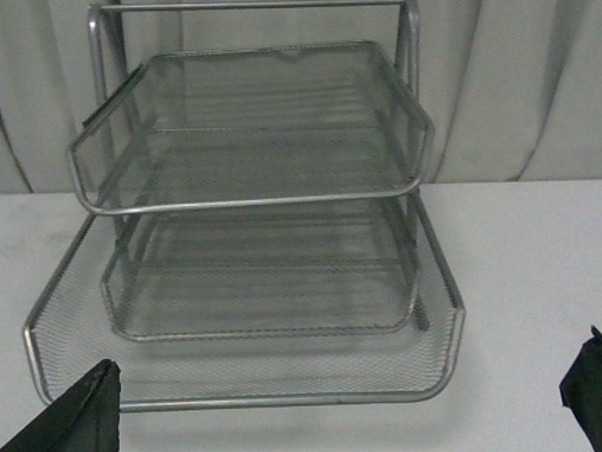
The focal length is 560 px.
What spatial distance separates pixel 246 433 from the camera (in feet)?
1.326

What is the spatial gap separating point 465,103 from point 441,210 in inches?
5.30

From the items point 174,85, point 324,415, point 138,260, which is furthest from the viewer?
point 174,85

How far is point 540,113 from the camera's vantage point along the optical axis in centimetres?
70.0

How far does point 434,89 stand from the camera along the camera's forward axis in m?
0.680

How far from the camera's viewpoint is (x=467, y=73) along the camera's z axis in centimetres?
67.1

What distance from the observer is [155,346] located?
485mm

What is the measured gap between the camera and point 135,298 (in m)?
0.541

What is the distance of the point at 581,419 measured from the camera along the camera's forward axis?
0.101 metres

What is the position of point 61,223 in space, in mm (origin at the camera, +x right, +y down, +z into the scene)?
(-299, -3, 680)

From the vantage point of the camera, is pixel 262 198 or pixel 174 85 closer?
pixel 262 198

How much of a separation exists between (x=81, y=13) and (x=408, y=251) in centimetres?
44.6

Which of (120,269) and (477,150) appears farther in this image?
(477,150)

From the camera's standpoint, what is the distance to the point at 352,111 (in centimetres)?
69.4

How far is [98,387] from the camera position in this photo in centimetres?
8.7

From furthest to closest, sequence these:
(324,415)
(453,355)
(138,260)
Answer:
(138,260)
(324,415)
(453,355)

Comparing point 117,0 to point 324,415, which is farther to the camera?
point 117,0

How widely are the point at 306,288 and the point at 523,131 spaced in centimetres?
36.5

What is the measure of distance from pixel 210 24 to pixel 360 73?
0.605 ft

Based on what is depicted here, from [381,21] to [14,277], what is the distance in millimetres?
496

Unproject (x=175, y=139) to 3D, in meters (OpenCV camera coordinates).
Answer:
(-0.150, -0.103, 0.660)

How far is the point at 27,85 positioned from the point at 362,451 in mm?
572

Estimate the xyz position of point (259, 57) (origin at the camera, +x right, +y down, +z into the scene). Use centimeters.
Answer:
(-5.0, -19.9, 65.6)
